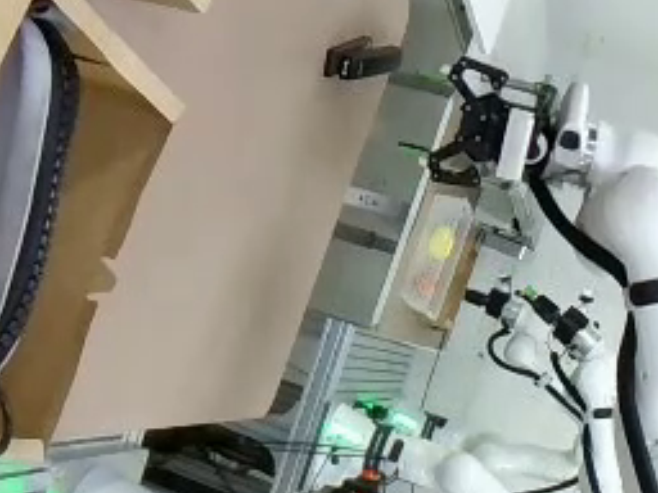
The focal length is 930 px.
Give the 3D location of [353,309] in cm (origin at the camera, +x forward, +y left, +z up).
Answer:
(216.8, -5.6, -14.5)

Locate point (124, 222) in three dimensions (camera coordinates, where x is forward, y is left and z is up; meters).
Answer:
(0.581, 0.129, 0.017)

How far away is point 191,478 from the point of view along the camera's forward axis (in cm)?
268.5

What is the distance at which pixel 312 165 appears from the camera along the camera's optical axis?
1.090 m

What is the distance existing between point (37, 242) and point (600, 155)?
28.68 inches

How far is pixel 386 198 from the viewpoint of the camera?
204.3cm

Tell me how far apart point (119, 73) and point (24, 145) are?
82 millimetres

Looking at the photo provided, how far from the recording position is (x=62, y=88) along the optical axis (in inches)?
18.39

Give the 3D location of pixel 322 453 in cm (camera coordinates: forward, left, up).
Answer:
(211.1, 1.6, -47.4)

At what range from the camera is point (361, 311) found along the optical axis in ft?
7.080

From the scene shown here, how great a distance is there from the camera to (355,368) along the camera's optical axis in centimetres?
227.2

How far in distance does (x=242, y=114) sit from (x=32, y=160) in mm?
435

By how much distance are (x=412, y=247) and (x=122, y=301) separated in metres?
1.320

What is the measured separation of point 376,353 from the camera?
7.955ft

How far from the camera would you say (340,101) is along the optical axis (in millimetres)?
1107

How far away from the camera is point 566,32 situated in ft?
12.430
